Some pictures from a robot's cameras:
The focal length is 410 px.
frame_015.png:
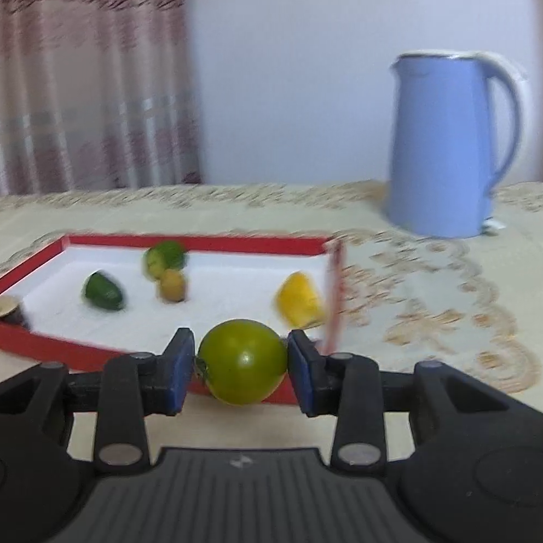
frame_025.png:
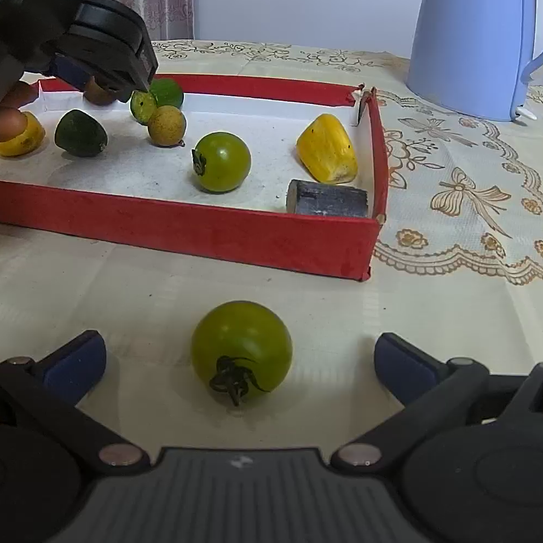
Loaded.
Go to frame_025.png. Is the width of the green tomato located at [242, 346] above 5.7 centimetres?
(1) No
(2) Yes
1
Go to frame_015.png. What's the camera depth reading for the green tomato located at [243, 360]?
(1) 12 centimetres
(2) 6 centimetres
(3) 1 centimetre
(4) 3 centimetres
1
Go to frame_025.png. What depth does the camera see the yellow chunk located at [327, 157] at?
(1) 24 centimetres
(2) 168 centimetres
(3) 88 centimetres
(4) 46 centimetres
1
